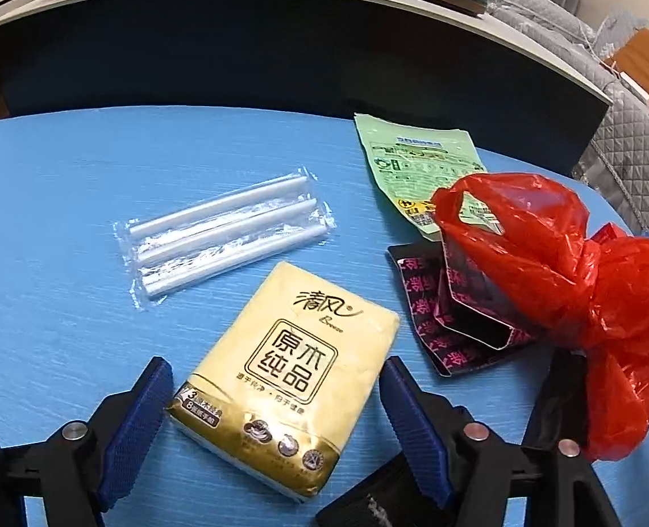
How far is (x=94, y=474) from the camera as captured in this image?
54 millimetres

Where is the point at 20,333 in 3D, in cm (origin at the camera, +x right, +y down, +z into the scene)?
(-13.2, 3.1, 10.8)

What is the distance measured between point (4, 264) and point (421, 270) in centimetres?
21.4

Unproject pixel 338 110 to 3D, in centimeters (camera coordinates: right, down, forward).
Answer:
(1.3, -11.8, 25.2)

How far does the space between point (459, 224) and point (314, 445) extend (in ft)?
0.347

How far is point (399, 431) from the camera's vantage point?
9.5 centimetres

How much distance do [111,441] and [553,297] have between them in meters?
0.152

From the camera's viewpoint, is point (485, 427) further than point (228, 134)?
No

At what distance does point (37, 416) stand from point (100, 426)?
0.062m

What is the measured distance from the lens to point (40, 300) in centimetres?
12.0

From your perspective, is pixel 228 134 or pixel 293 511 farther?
pixel 228 134

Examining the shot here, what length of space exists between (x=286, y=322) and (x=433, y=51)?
221mm

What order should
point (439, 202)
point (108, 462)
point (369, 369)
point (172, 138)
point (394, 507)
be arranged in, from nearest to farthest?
point (108, 462), point (394, 507), point (369, 369), point (439, 202), point (172, 138)

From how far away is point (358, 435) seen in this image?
0.118 meters

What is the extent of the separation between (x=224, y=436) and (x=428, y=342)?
9.1 centimetres

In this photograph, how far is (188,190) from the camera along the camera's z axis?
17.7cm

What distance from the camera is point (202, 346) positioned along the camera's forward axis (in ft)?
0.419

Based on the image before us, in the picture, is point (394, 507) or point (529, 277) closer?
point (394, 507)

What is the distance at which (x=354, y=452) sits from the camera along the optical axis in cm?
11.4

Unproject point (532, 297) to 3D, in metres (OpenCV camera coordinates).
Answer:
(0.084, 0.013, 0.122)

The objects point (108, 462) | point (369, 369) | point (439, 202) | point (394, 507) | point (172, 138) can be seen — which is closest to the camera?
point (108, 462)

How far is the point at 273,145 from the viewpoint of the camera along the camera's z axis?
0.214 metres

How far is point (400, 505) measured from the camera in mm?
80
